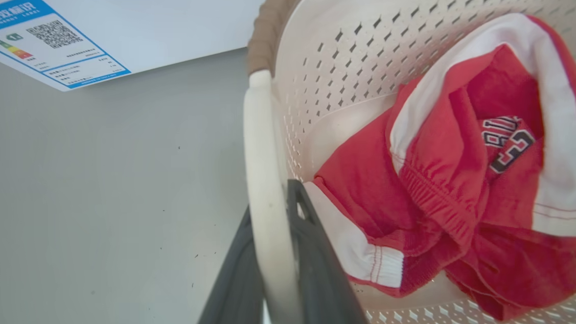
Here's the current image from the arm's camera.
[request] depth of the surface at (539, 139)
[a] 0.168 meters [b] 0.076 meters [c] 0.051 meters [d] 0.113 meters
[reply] a
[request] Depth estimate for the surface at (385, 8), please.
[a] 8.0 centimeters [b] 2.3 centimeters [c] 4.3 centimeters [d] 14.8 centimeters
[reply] d
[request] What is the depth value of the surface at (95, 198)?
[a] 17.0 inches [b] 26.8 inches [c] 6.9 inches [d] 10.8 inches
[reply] d
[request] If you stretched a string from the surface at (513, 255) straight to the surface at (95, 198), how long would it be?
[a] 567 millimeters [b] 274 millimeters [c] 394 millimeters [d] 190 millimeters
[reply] c
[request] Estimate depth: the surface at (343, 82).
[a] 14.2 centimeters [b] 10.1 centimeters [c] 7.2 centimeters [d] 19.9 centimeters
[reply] d
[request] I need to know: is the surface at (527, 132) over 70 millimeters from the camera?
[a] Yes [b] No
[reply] a
